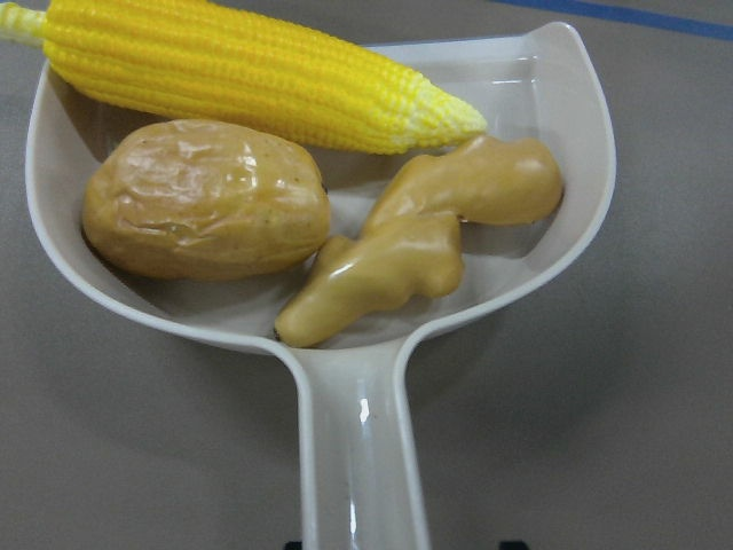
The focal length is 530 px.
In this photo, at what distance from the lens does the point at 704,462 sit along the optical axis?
0.692 feet

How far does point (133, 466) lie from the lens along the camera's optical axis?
0.202 m

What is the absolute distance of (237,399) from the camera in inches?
8.32

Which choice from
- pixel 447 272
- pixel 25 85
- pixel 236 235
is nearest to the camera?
pixel 236 235

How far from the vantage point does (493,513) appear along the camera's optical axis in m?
0.202

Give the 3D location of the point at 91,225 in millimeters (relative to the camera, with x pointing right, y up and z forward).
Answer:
(-100, 19, 192)

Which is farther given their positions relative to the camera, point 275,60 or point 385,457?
point 275,60

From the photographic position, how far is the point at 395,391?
167 millimetres

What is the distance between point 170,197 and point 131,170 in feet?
0.059

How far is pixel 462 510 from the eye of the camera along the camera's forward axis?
20.2cm

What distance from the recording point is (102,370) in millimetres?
213

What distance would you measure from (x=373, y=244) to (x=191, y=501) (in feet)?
0.387

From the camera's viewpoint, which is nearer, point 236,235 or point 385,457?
point 385,457

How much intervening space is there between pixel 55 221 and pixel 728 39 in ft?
1.097

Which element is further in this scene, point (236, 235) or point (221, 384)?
point (221, 384)

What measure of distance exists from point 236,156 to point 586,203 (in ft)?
0.443

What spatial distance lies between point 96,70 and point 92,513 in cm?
17.0

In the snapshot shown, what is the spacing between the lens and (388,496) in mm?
160

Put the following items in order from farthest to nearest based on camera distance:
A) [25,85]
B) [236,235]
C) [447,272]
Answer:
[25,85]
[447,272]
[236,235]

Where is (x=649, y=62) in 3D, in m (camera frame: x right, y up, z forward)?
(0.146, 0.111, 0.273)

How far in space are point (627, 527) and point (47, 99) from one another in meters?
0.285

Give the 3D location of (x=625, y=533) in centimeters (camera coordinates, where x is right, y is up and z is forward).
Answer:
(9.8, -9.7, 20.1)

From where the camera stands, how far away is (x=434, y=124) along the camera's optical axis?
0.222m
